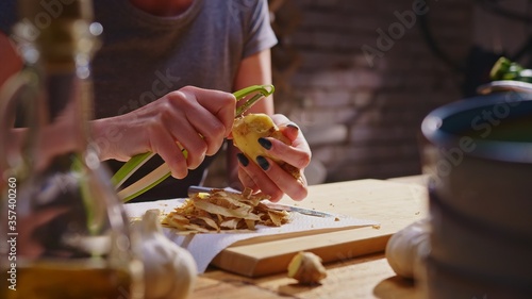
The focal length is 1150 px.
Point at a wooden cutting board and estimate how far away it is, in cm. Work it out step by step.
Pixel: (336, 239)
Edge pixels: (213, 265), (426, 193)
Size in the image = √((426 - 213)² + (265 - 193)²) = 225 px
Actual size ≈ 21.0 cm
Distance from the camera = focal length × actual size / size in the image = 1150 × 21.0 / 225 = 107.3 cm
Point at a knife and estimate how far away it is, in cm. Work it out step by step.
Pixel: (268, 204)
Edge pixels: (188, 187), (336, 216)
Size in the image = √((336 - 188)² + (216 - 187)²) = 151 px
Actual size ≈ 16.6 cm
Distance from the camera = focal length × actual size / size in the image = 1150 × 16.6 / 151 = 126.4 cm
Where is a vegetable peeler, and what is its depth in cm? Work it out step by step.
Pixel: (164, 168)
Edge pixels: (119, 192), (272, 85)
Size in the image = √((272 - 119)² + (192 - 85)²) = 187 px
Actual size ≈ 19.7 cm
Distance from the camera = focal length × actual size / size in the image = 1150 × 19.7 / 187 = 121.1 cm
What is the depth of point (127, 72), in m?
1.568
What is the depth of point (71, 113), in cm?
76.9
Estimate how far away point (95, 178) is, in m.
0.784
